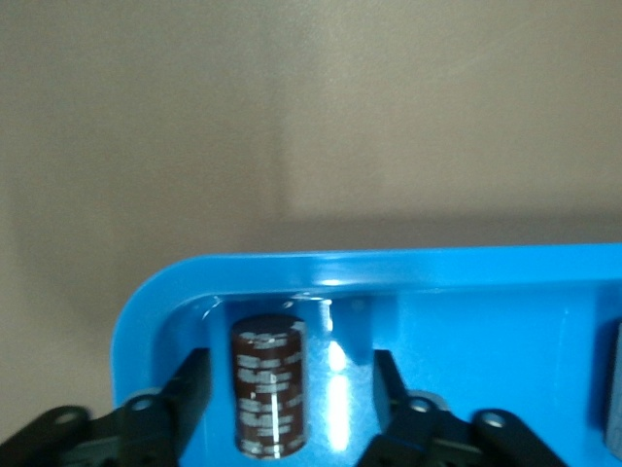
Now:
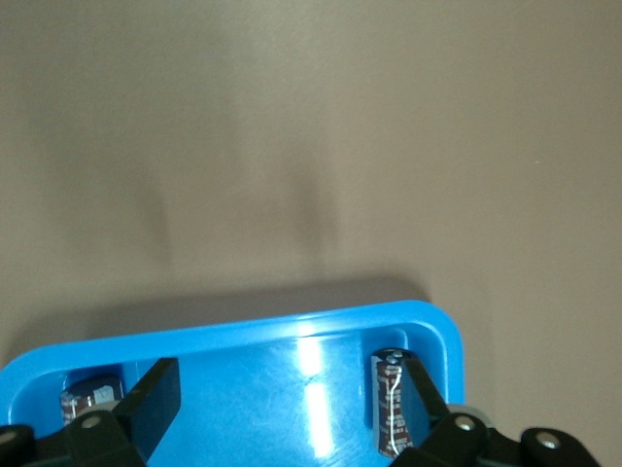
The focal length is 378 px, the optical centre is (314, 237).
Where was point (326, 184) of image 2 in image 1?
[578, 75]
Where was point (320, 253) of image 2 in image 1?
[557, 174]
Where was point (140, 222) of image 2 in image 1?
[326, 103]
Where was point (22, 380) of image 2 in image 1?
[176, 306]
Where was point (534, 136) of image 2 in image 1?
out of view
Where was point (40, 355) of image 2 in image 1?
[203, 270]
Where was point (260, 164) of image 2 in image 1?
[496, 37]
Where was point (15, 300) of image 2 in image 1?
[147, 199]
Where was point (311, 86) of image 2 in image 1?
out of view
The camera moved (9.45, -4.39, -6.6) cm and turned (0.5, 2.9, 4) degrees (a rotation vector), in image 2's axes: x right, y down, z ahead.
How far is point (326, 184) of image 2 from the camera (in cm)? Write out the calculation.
Same point in image 1: (578, 75)
Lens distortion: small
Corrected for the turn = (578, 75) rotated by (-0.5, -2.9, -4) degrees = (538, 67)
Disparity in x = 538 - 326 = 212 px
Pixels from centre = 538 - 314 = 224 px
Depth = (focal length * move right - pixels from centre * move ahead) / disparity = (378 * 9.45 - 224 * (-6.6)) / 212 = (3572.1 - (-1478.4)) / 212 = 5050.5 / 212 = 23.8 cm
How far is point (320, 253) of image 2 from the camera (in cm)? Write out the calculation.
Same point in image 1: (557, 174)
Lens distortion: small
Corrected for the turn = (557, 174) rotated by (-0.5, -2.9, -4) degrees = (526, 164)
Disparity in x = 526 - 320 = 206 px
Pixels from centre = 526 - 314 = 212 px
Depth = (focal length * move right - pixels from centre * move ahead) / disparity = (378 * 9.45 - 212 * (-6.6)) / 206 = (3572.1 - (-1399.2)) / 206 = 4971.3 / 206 = 24.1 cm
